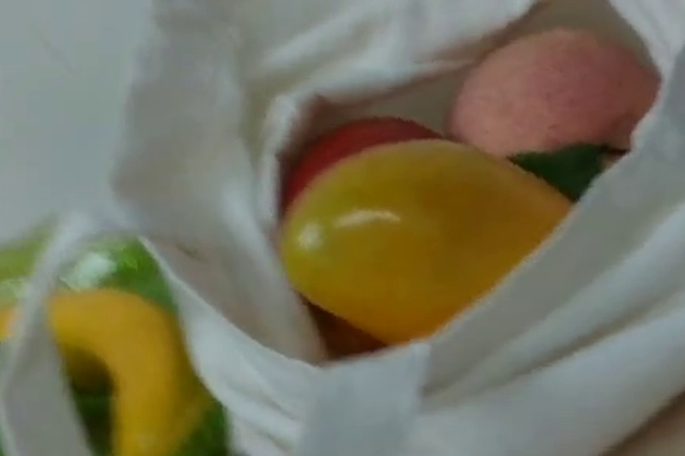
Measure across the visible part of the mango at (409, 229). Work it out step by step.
Real span ≈ 6.7 cm
Endpoints: (322, 310), (488, 156)
Span in pixels = √((488 - 322)² + (310 - 156)²) = 226 px
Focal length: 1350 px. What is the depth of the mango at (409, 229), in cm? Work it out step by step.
Depth = focal length · real span / span in pixels = 1350 · 6.7 / 226 = 40.0 cm
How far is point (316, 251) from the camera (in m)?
0.39
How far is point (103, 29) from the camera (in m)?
0.61
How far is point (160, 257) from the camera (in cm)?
40.4
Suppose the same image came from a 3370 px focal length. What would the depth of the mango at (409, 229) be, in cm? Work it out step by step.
Depth = focal length · real span / span in pixels = 3370 · 6.7 / 226 = 99.9 cm
